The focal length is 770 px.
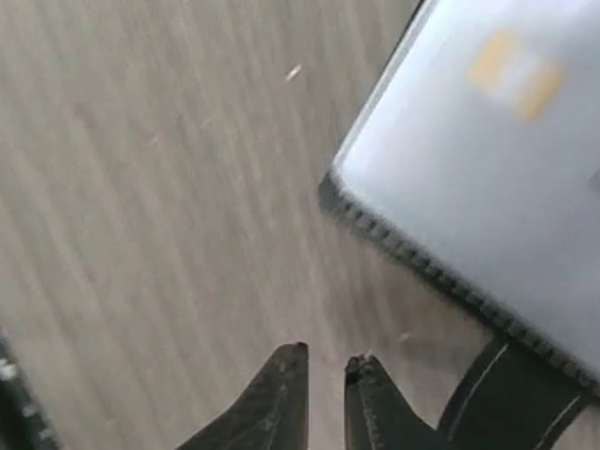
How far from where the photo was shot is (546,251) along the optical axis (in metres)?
0.113

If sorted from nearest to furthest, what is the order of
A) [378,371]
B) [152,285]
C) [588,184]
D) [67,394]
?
[588,184], [378,371], [152,285], [67,394]

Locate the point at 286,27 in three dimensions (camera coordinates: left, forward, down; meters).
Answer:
(0.002, 0.131, -0.033)

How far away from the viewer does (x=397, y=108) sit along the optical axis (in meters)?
0.113

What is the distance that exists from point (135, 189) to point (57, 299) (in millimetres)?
54

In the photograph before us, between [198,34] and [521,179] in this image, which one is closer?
[521,179]

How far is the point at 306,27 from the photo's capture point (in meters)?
0.130

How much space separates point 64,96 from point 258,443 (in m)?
0.100

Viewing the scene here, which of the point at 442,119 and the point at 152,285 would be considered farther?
the point at 152,285

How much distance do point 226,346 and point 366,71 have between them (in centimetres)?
8.1

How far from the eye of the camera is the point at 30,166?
18.4 centimetres

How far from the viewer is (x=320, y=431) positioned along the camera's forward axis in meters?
0.179

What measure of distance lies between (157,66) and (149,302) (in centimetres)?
6.3

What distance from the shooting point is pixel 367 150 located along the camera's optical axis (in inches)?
4.71

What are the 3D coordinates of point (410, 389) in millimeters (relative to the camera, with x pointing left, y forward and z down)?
(-23, 158, 35)

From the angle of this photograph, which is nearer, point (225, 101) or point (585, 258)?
point (585, 258)

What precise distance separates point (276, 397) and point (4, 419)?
0.170 meters

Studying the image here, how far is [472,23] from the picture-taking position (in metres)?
0.102

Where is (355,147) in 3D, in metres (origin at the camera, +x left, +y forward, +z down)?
(-0.009, 0.120, -0.012)

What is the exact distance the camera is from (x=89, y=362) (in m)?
0.214

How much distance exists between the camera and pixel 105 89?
160 millimetres

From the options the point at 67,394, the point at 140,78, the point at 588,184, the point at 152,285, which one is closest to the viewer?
the point at 588,184
